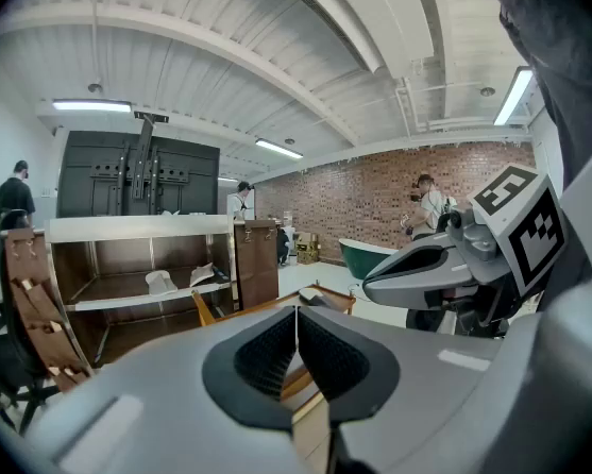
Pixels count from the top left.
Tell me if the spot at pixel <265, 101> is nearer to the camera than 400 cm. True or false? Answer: True
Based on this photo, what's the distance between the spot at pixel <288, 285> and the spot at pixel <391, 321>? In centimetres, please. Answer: Roughly 165.1 cm.
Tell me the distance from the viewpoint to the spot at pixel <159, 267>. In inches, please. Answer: Somewhere near 30.7 in.
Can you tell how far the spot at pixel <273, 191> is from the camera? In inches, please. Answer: Looks like 205.6 in.
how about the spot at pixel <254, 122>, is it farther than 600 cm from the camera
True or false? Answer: False
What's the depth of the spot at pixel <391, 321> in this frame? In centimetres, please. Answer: I'd say 136.5 cm.
